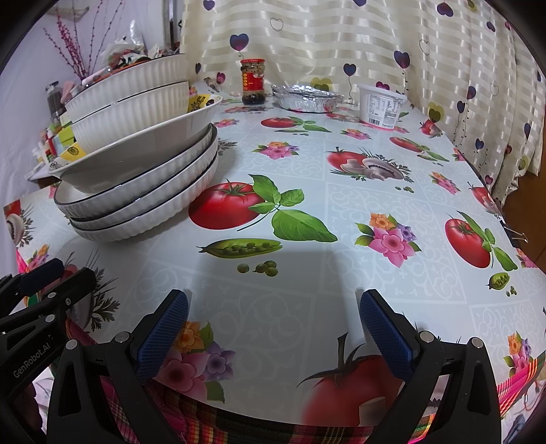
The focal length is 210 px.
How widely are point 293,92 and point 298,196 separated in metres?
0.32

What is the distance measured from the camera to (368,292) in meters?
0.10

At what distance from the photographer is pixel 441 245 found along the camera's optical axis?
14.1 cm

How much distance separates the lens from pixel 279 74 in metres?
0.54

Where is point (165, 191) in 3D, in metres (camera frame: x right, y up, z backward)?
(-0.074, 0.028, -0.130)

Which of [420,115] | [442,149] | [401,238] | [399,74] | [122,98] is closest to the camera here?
[122,98]

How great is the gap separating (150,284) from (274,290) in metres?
0.08

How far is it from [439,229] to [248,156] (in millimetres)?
231

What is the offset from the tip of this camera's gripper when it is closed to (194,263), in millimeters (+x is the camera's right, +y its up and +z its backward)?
(-54, 15, -6)

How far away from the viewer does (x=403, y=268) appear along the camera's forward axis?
129 mm

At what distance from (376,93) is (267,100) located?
13.40 inches

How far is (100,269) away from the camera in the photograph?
0.418ft

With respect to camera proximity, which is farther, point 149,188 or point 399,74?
point 399,74

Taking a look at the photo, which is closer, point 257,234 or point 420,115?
point 257,234

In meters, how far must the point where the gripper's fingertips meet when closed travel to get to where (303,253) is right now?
0.03

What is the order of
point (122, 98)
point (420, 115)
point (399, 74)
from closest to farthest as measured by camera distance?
point (122, 98) → point (420, 115) → point (399, 74)

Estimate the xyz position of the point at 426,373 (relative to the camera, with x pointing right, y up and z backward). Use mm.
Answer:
(48, -44, -41)

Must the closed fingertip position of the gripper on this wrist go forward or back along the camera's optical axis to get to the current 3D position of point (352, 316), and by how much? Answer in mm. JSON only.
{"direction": "back", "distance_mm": 22}

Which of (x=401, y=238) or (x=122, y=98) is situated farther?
(x=401, y=238)

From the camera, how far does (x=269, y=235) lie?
6.04 inches

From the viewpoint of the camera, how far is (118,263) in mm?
133

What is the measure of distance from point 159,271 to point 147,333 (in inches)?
2.89

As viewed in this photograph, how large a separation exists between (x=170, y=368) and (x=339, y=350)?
9.0cm

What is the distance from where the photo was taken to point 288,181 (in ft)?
0.68

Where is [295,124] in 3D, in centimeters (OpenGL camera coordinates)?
(4.2, 19.4, -34.4)

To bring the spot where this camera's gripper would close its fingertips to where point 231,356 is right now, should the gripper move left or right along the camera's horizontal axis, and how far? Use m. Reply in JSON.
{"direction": "left", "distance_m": 0.022}

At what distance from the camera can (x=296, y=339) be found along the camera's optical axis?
10.0cm
